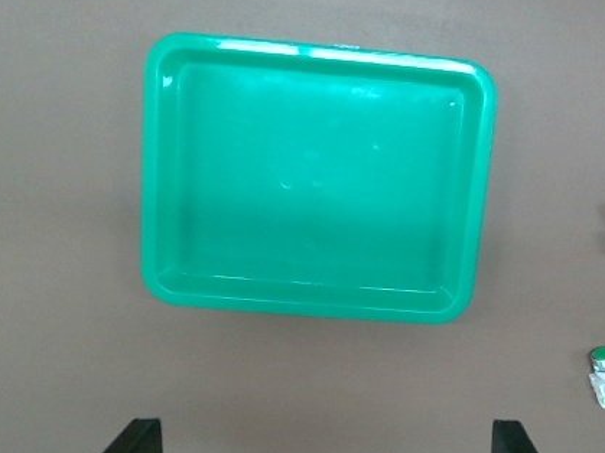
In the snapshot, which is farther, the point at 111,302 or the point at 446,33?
the point at 111,302

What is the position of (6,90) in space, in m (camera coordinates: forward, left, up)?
(0.572, 0.285, 0.133)

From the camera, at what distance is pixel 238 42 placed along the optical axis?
1.708ft

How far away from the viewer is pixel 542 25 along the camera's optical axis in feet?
1.72

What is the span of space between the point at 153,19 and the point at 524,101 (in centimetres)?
37.1

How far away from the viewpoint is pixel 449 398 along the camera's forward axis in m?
0.61

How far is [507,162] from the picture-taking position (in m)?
0.55

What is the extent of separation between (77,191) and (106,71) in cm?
12.3

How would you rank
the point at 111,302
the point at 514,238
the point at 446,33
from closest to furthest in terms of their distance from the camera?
the point at 446,33
the point at 514,238
the point at 111,302

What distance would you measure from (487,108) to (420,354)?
0.882 ft

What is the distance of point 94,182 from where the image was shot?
58.5 cm

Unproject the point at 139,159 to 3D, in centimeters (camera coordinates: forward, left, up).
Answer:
(57.7, 16.1, 6.7)

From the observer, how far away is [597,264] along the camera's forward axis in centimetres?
56.8

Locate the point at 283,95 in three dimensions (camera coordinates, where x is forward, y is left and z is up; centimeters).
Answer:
(55.6, 1.7, 12.9)

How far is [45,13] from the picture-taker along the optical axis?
555 millimetres

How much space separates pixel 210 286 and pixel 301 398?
6.34 inches

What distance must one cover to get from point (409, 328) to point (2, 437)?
0.46 meters

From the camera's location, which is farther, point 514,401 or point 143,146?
point 514,401

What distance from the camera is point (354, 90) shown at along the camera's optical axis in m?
0.55

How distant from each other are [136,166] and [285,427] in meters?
0.32

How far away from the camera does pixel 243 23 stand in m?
0.54

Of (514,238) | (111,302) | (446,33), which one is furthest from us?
(111,302)
